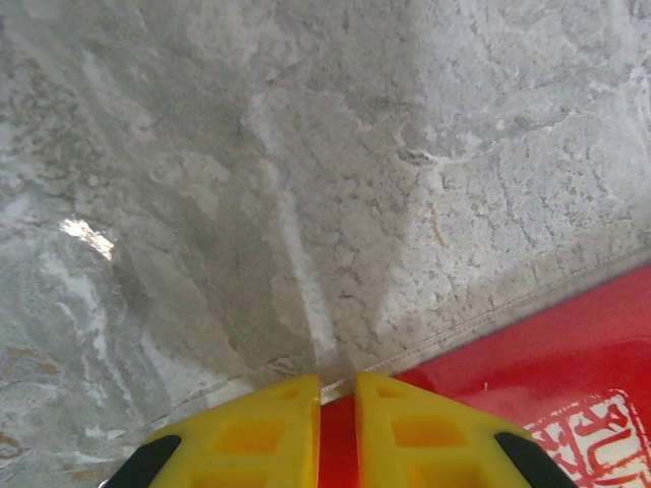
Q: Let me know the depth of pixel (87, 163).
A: 7.1 cm
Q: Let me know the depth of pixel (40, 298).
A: 7.5 cm
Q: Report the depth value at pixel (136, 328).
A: 8.1 cm
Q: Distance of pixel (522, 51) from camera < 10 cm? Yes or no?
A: yes
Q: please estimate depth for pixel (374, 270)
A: 8.9 cm
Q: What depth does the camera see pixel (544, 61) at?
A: 8.4 cm
